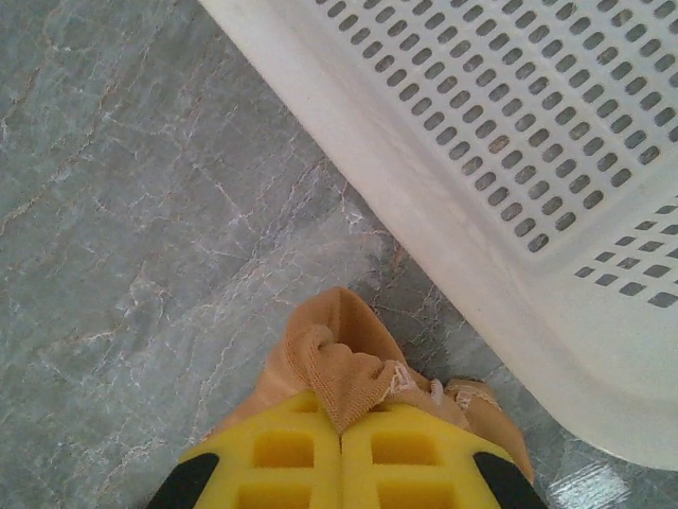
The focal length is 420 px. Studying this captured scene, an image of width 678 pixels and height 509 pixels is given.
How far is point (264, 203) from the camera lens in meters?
0.215

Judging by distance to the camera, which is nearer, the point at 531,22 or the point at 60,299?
the point at 531,22

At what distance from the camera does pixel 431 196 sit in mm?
102

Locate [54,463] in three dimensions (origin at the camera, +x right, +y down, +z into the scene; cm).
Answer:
(-15.9, 11.7, 22.6)

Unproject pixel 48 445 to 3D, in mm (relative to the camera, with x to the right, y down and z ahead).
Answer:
(-163, 108, 227)

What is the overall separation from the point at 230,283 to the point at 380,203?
0.136 metres

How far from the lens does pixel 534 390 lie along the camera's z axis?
9.8 cm

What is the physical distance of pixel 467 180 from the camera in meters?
0.197

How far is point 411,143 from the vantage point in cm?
20.0

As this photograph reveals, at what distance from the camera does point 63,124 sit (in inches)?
9.12

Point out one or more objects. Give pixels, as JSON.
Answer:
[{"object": "t-shirt", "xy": [334, 366]}]

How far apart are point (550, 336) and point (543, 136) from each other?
13.2 cm

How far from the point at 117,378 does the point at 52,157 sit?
0.423 ft

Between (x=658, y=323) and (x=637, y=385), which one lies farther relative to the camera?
(x=658, y=323)

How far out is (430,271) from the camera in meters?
0.101

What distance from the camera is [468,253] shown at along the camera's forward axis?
0.099 meters

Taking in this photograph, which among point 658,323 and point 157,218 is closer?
point 658,323

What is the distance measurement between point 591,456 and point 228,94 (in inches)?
9.99
